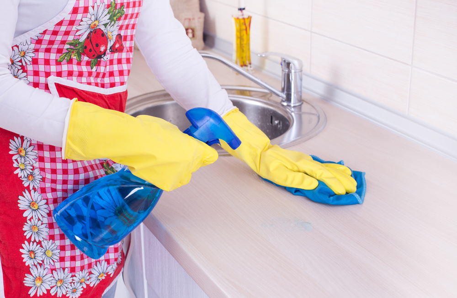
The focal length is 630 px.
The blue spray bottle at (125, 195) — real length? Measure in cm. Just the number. 28
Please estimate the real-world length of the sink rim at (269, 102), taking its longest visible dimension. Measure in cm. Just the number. 42
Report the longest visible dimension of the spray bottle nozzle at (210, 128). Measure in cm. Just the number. 9
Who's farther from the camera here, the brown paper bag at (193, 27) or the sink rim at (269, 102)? brown paper bag
